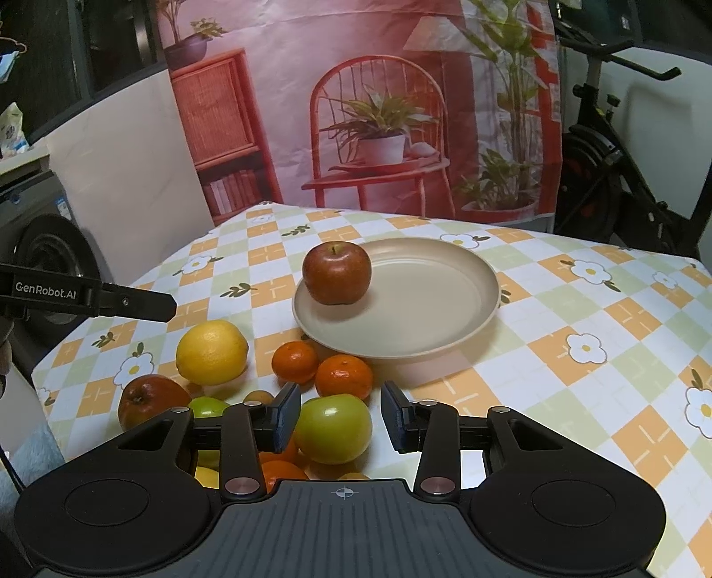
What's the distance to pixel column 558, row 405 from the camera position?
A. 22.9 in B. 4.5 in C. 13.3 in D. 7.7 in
D
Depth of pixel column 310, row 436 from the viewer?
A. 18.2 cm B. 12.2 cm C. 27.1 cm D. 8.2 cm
A
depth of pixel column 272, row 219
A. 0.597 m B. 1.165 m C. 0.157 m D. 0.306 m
A
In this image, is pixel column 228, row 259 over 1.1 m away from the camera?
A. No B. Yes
A
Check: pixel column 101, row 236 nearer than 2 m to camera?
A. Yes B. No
A
